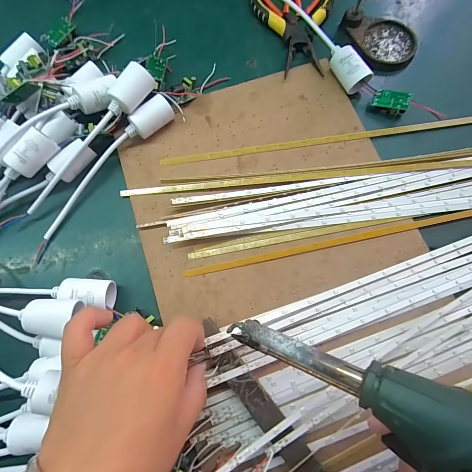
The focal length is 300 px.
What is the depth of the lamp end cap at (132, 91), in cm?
29.7
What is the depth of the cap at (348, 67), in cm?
33.5
